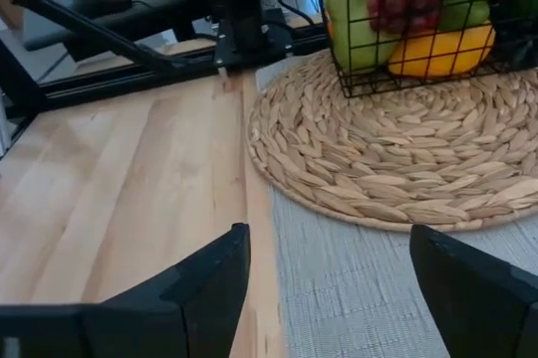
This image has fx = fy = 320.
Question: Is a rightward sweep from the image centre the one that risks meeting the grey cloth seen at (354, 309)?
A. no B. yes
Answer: B.

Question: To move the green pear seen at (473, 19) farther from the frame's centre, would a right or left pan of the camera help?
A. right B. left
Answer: B.

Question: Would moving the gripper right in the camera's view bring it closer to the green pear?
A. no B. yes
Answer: B.

